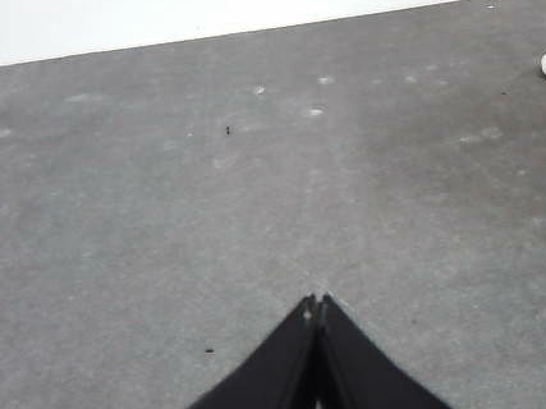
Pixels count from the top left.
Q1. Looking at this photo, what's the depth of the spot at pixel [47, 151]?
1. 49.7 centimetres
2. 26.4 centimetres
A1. 1

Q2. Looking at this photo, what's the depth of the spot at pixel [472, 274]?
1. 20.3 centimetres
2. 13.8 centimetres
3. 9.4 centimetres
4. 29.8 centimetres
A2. 4

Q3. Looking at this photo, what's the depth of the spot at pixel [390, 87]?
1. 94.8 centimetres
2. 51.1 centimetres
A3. 2

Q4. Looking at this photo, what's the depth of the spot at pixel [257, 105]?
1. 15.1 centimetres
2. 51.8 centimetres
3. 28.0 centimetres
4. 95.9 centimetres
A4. 2

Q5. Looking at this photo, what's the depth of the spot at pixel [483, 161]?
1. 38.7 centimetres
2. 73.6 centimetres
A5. 1

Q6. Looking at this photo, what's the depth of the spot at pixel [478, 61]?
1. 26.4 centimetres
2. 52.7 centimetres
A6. 2

